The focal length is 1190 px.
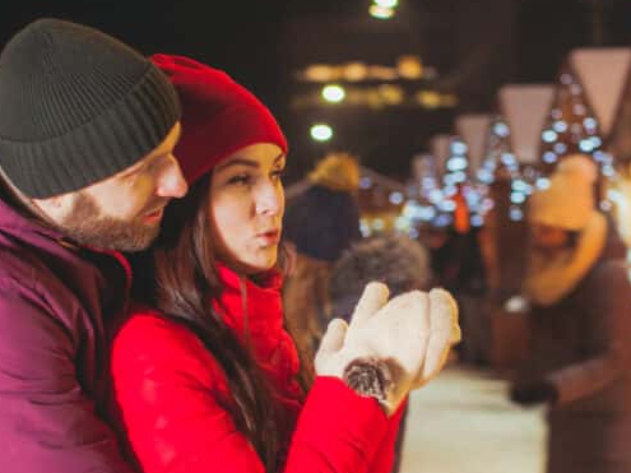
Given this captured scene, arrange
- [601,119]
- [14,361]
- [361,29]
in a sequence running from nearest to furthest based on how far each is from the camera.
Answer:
[14,361], [601,119], [361,29]

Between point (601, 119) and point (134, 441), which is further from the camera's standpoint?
point (601, 119)

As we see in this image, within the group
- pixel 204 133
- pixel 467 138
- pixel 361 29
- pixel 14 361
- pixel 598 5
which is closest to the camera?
pixel 14 361

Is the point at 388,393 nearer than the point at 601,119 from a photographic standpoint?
Yes

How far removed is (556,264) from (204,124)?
3.17 meters

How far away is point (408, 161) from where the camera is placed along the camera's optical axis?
6391 centimetres

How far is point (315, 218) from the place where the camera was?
4120 mm

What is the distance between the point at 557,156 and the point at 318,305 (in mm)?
10566

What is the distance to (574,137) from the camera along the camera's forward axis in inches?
525

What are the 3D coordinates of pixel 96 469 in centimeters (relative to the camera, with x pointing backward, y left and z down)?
(-148, 27, 29)

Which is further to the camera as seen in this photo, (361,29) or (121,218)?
(361,29)

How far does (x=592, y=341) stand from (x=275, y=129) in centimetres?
300

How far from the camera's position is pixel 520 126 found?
16.3 meters

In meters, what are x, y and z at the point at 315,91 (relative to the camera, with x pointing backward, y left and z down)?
(-71.30, -0.02, -8.64)

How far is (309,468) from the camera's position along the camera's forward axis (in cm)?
160

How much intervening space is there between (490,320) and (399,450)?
1139 centimetres

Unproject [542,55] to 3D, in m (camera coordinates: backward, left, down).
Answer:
(-33.59, -6.44, -5.14)

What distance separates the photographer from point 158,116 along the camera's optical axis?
162 cm

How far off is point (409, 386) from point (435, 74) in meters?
67.1

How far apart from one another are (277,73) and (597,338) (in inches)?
1895

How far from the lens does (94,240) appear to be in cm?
165

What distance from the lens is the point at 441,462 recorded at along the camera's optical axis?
29.6 feet

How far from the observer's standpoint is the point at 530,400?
4498 mm
